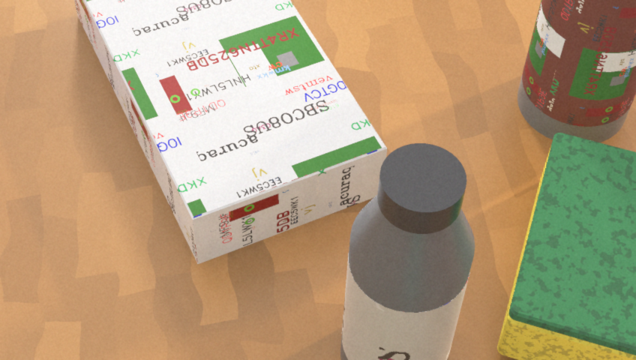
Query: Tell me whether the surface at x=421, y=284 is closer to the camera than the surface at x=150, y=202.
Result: yep
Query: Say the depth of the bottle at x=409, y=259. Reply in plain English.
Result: It's roughly 38.3 centimeters from the lens.
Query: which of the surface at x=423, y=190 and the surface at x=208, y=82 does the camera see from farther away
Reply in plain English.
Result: The surface at x=208, y=82 is further.
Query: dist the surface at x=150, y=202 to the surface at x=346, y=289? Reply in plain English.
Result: It comes to 13.7 centimeters.
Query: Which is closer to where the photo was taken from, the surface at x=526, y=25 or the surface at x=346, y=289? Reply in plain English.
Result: Should be the surface at x=346, y=289.
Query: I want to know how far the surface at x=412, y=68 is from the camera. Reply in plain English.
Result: Estimated at 58.0 centimeters.
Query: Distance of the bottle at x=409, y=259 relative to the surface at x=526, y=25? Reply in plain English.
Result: Somewhere around 26.0 centimeters.
